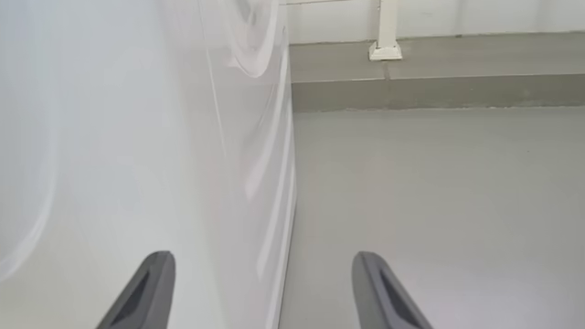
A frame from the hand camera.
> Which one is closer to the lens, the spot at (547, 23) or the spot at (135, 149), in this image?
the spot at (135, 149)
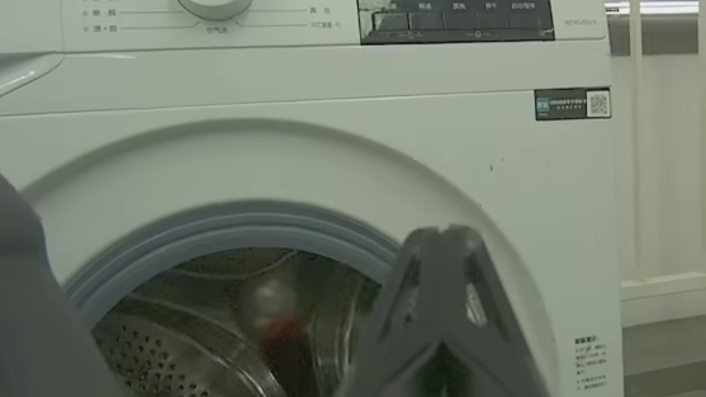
> Which one is closer to the lens, the spot at (209, 26) or the spot at (685, 168), in this image?
the spot at (209, 26)
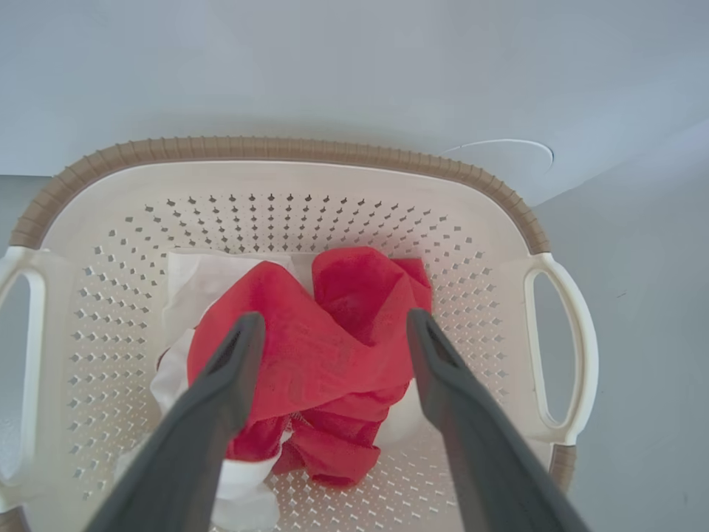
> Which one is closer to the lens, the spot at (43, 236) or the spot at (74, 340), in this image?
the spot at (43, 236)
